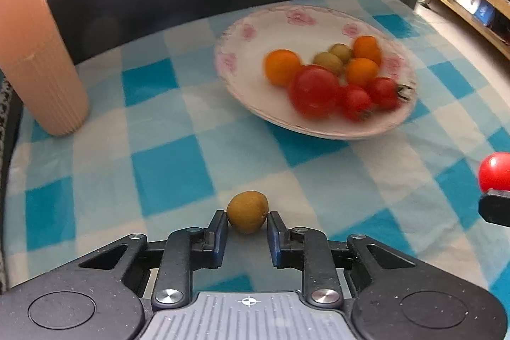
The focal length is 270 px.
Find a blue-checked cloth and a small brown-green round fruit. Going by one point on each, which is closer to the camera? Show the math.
Blue-checked cloth: at (161, 153), depth: about 20.2 cm
Small brown-green round fruit: at (248, 207), depth: about 14.8 cm
Compare the depths: 14.8 < 20.2
Closer: small brown-green round fruit
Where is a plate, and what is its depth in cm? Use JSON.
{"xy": [305, 30], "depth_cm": 26.5}
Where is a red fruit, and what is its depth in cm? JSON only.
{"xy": [354, 102], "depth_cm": 19.1}
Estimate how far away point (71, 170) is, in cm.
19.1
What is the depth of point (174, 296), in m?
0.058
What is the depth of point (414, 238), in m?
0.162
